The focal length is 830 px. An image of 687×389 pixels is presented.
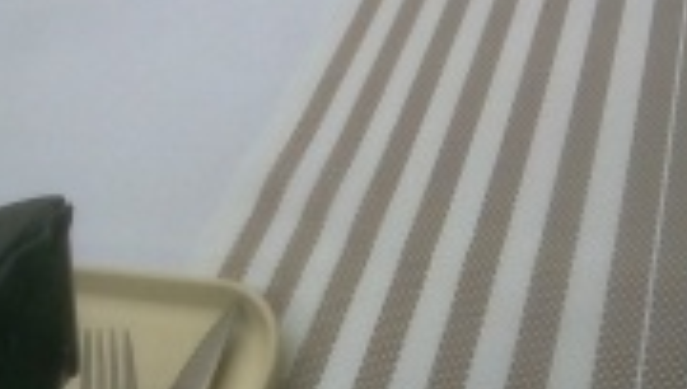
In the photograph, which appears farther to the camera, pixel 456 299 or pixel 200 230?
pixel 200 230

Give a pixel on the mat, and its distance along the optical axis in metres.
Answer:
[566,204], 0.276 metres

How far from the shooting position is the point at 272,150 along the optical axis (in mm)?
347

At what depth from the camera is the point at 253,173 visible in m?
0.341

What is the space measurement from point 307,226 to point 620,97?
123 millimetres

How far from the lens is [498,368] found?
9.53 inches

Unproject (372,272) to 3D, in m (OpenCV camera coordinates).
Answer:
(0.009, 0.026, 0.282)

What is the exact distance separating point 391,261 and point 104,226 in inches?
5.27

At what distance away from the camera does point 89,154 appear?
38.9 cm

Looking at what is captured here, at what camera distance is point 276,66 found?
1.290 feet

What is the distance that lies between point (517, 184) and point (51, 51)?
0.308m

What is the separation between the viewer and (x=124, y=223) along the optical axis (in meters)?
0.346

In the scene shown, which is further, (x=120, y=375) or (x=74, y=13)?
(x=74, y=13)

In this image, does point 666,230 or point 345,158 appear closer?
point 666,230

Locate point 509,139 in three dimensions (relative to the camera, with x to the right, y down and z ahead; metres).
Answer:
(0.060, -0.020, 0.307)

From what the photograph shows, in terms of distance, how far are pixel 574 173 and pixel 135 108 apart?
0.221 meters

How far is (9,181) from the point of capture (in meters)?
0.395

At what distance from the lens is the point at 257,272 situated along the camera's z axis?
300mm
